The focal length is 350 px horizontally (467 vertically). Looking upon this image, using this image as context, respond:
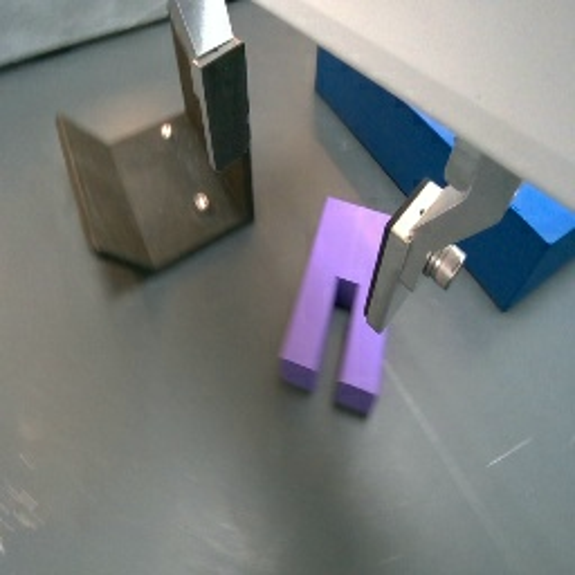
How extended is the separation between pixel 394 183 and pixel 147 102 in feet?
0.771

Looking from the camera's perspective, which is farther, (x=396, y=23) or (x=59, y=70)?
(x=59, y=70)

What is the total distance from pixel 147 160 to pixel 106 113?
0.082 metres

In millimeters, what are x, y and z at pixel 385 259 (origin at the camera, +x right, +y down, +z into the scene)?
(38, -8, 127)

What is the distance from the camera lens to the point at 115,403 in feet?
0.645

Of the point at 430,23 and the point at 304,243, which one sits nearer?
the point at 430,23

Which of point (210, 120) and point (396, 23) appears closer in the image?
point (396, 23)

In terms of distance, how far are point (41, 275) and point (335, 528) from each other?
0.733 ft

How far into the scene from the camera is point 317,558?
0.532 feet

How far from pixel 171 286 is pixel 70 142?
109mm

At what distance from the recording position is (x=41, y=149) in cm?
30.1

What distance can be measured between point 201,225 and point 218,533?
5.88 inches

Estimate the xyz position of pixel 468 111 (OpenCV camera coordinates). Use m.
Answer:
(0.034, -0.024, 0.064)

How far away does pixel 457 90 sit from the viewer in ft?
0.209

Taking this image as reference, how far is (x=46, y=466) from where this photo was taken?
0.593ft

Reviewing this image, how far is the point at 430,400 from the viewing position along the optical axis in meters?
0.197

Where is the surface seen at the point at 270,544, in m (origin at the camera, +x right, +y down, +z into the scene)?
(-0.005, 0.091, 0.165)

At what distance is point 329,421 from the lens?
0.192 m

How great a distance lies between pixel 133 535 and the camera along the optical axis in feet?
0.545

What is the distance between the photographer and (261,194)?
0.275m

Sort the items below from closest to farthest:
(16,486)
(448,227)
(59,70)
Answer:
(448,227) → (16,486) → (59,70)

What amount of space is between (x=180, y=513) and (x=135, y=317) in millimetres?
96

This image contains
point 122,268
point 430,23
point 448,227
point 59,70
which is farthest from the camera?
point 59,70
